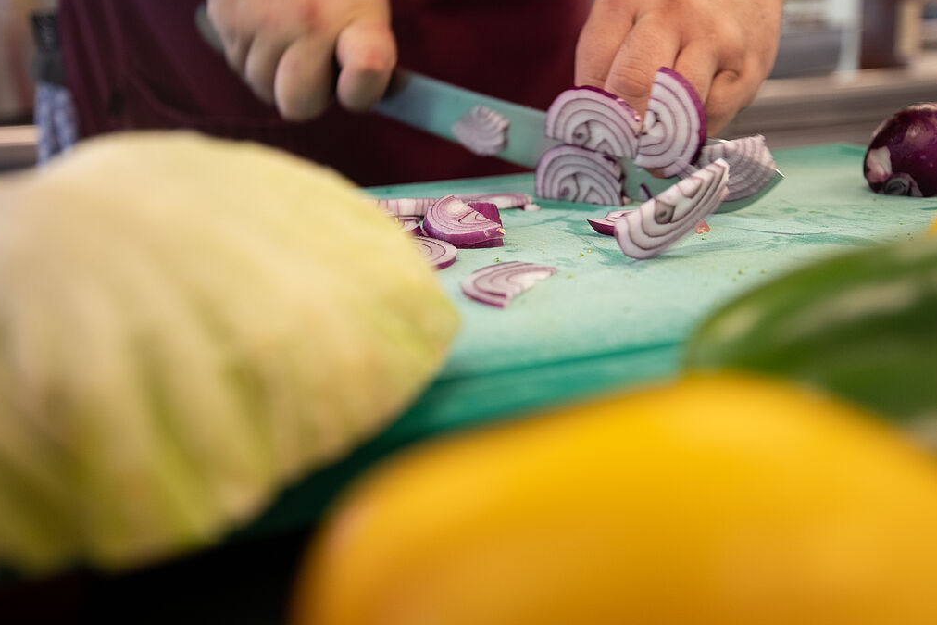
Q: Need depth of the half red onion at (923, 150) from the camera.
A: Around 574 mm
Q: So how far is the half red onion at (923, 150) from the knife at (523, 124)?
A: Around 198 mm
